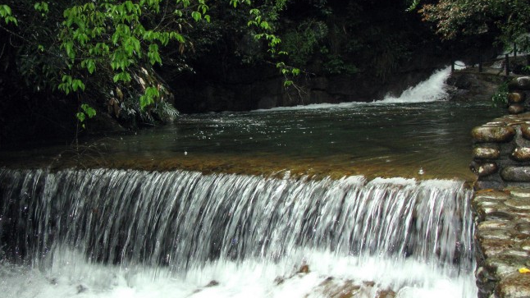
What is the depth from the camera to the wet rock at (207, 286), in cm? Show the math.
Edges: (193, 291), (219, 282)
Physical size parallel to the image plane: about 29.3 cm
Size in the image = sqrt((219 - 193)^2 + (291 - 282)^2) = 28 px
Focal length: about 540 px
Depth = focal length * physical size / size in the image = 540 * 29.3 / 28 = 565.1 cm
